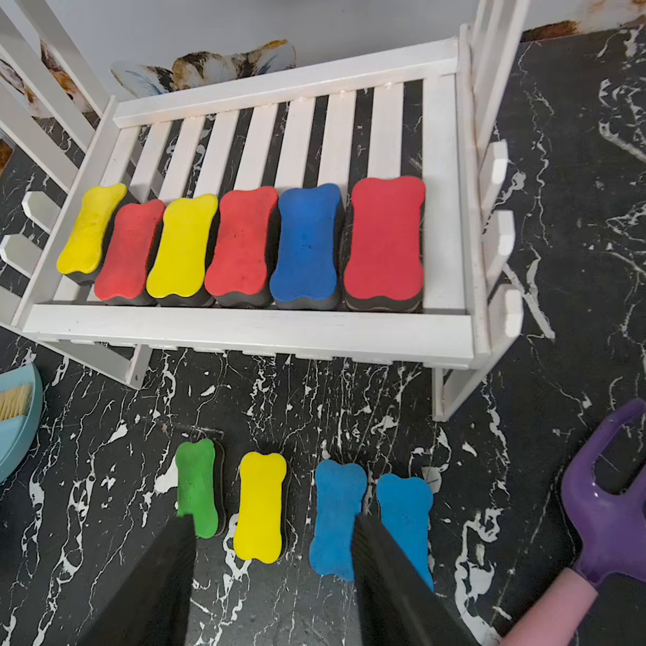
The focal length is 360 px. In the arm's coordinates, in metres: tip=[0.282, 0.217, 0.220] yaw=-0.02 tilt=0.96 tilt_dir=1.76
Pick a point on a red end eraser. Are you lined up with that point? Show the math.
Red end eraser: pixel (241, 267)
Going straight down, the gripper lands at: (353, 527)
Offset right in the image ≈ -0.036 m
Offset up in the image ≈ 0.121 m
Image right, in the arm's axes = (cos(yaw), sin(yaw)) = (cos(-0.02), sin(-0.02)) = (1.000, -0.020)
Image up, in the arm's axes = (-sin(yaw), cos(yaw)) = (0.020, 1.000)
Move = offset right × image right + offset up × image up = -0.036 × (1.000, -0.020) + 0.121 × (0.020, 1.000) = (-0.034, 0.122) m
New position = tip + move = (0.282, 0.217) + (-0.034, 0.122) = (0.248, 0.339) m
Length of the move = √((-0.034)² + 0.122²) = 0.127 m
Lined up (within 0.02 m)? 0.127 ≥ 0.02, so no
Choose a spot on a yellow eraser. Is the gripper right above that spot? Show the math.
Yellow eraser: pixel (262, 469)
Going straight down, the gripper lands at: (353, 527)
Offset right in the image ≈ -0.066 m
Offset up in the image ≈ 0.038 m
Image right, in the arm's axes = (cos(yaw), sin(yaw)) = (cos(-0.02), sin(-0.02)) = (1.000, -0.020)
Image up, in the arm's axes = (-sin(yaw), cos(yaw)) = (0.020, 1.000)
Move = offset right × image right + offset up × image up = -0.066 × (1.000, -0.020) + 0.038 × (0.020, 1.000) = (-0.065, 0.039) m
New position = tip + move = (0.282, 0.217) + (-0.065, 0.039) = (0.217, 0.256) m
Length of the move = √((-0.065)² + 0.039²) = 0.076 m
Lined up (within 0.02 m)? 0.076 ≥ 0.02, so no
